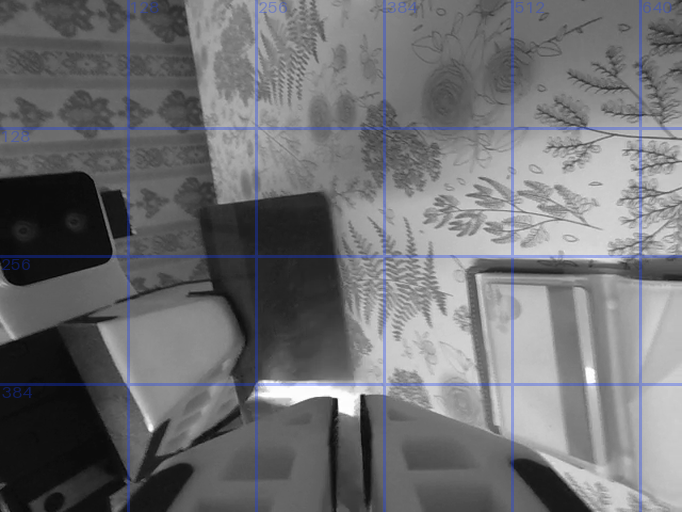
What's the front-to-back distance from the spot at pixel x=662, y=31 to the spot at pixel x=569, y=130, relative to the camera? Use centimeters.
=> 3.4 cm
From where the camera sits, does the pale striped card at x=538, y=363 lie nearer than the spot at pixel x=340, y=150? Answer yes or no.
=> Yes
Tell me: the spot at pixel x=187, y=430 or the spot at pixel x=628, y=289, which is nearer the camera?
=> The spot at pixel x=187, y=430
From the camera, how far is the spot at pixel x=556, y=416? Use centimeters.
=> 20.6 cm
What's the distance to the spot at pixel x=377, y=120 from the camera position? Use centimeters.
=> 29.4 cm
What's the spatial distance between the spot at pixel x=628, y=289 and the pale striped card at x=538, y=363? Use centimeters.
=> 6.0 cm
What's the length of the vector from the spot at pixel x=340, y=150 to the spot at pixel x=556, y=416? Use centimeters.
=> 24.1 cm
